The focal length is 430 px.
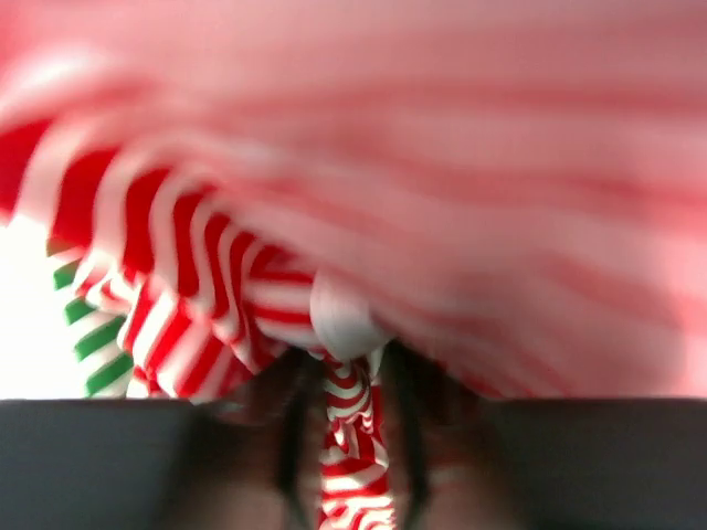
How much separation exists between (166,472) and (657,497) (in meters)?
0.05

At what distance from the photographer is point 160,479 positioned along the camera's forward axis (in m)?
0.04

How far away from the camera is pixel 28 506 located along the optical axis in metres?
0.03

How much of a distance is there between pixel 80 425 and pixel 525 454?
44 mm

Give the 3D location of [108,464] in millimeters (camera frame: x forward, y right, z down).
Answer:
(42, -24, 19)

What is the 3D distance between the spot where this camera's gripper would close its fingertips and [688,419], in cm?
12.0

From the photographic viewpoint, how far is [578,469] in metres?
0.04

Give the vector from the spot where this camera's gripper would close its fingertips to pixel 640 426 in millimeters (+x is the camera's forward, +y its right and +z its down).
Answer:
(-115, 24, -7)

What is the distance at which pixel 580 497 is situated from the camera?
41 millimetres

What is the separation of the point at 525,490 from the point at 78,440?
0.04 meters

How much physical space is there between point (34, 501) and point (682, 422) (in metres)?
0.05

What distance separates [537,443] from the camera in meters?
0.04

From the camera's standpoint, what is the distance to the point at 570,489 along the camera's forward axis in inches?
1.63

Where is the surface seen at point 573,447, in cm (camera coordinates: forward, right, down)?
(4.2, 2.1, 1.7)

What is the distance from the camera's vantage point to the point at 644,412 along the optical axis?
1.34 inches

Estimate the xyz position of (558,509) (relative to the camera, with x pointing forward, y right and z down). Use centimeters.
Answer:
(4.0, 1.9, 2.3)

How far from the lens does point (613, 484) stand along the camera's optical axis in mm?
37

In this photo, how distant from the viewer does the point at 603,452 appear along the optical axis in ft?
0.12

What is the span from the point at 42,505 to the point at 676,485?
0.05 metres
